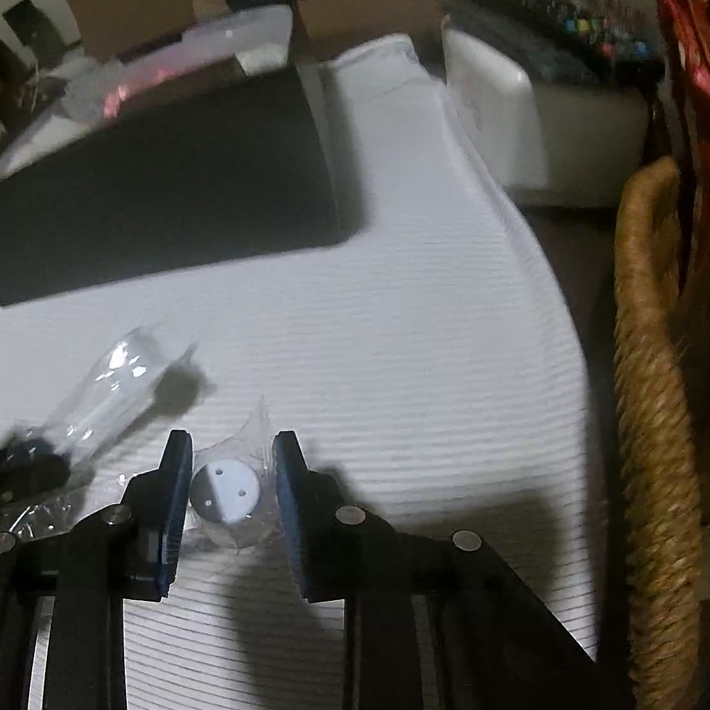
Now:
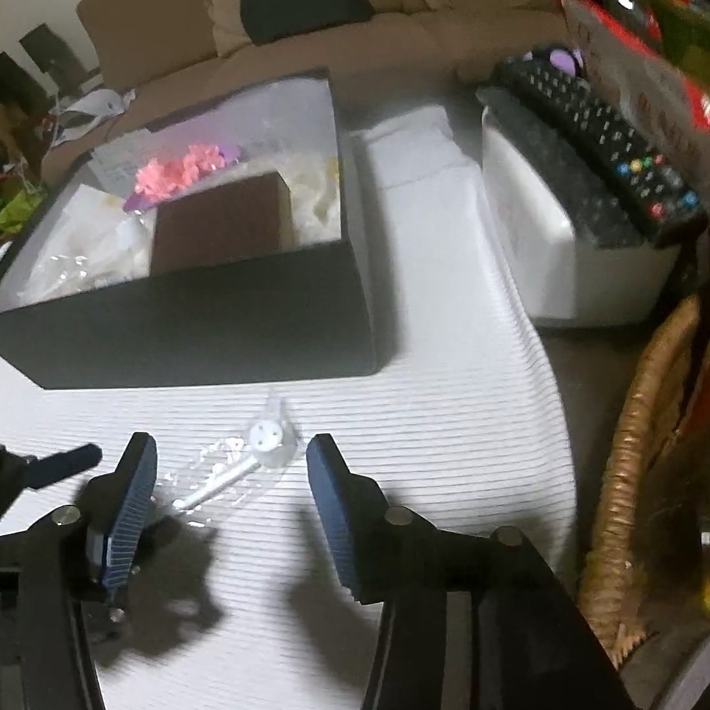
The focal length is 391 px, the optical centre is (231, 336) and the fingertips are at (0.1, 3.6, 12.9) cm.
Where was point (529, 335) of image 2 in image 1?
[504, 206]
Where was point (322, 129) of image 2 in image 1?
[280, 34]
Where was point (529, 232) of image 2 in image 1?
[488, 97]
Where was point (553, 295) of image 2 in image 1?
[521, 156]
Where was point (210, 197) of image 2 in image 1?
[171, 84]
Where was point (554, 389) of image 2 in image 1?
[541, 257]
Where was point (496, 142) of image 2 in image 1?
[453, 39]
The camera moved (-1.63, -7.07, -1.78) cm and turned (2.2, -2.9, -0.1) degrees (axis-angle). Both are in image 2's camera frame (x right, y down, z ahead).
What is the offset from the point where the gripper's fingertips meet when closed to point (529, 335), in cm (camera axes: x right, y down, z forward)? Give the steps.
Same point in image 1: (504, 206)
Lens distortion: too large to triangulate
Depth ≈ 19.4 cm
Right of the camera ≈ 18.8 cm
Down from the camera ≈ -0.1 cm
From the fingertips = (right, down, depth) - fingertips = (18.8, -0.1, 19.4) - (0.1, 3.6, 12.9) = (18.7, -3.7, 6.5) cm
Between the fingers? no
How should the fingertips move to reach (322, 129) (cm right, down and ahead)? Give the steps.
Same point in image 1: (280, 34)
Lens distortion: too large to triangulate
Depth ≈ 27.8 cm
Right of the camera ≈ 7.3 cm
Down from the camera ≈ -16.8 cm
From the fingertips = (right, down, depth) - fingertips = (7.3, -16.8, 27.8) - (0.1, 3.6, 12.9) = (7.2, -20.4, 14.9) cm
Between the fingers? no
